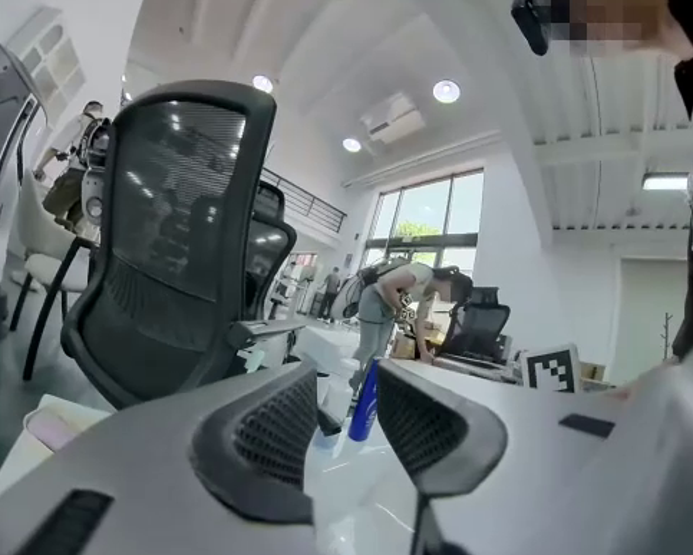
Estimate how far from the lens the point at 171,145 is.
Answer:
About 250 millimetres.
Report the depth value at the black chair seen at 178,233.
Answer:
About 295 millimetres.
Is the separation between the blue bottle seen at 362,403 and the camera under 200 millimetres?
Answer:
Nope.
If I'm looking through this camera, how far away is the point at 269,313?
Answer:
About 1252 millimetres.
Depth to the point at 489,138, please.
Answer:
About 3395 millimetres.
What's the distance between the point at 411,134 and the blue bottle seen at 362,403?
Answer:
About 5983 millimetres.
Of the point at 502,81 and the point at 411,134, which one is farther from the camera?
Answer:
The point at 411,134.
